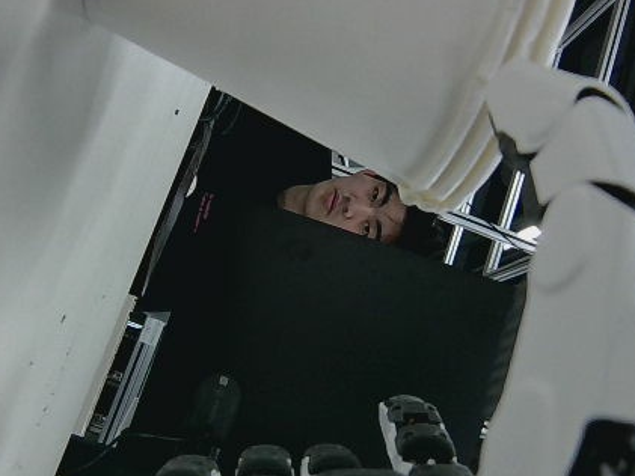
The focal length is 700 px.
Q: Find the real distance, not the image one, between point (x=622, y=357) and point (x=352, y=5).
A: 121 millimeters.
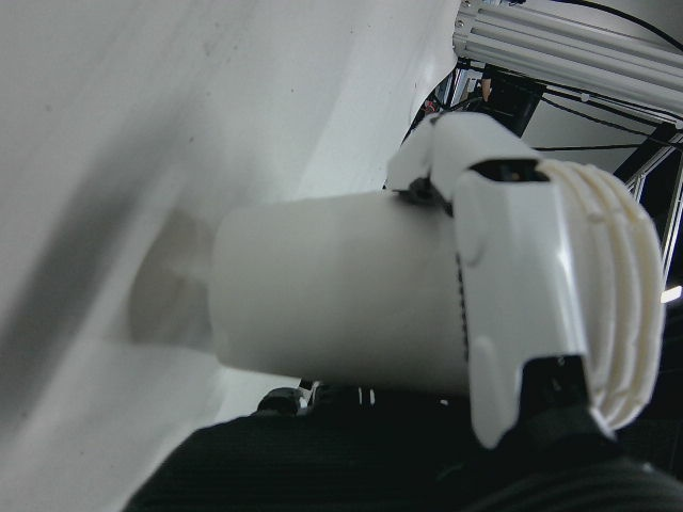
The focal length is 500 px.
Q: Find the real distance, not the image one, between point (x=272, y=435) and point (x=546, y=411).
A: 46 millimeters.
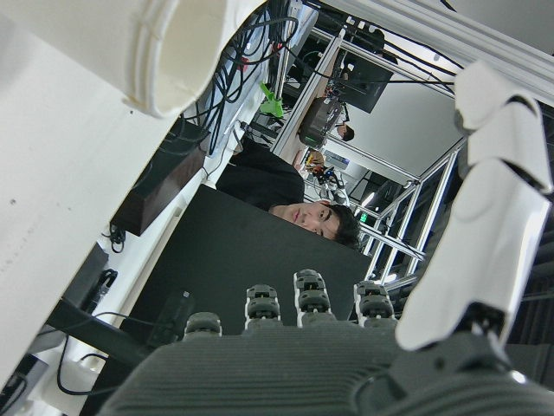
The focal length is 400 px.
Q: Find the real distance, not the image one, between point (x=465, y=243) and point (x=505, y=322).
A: 16 millimeters.
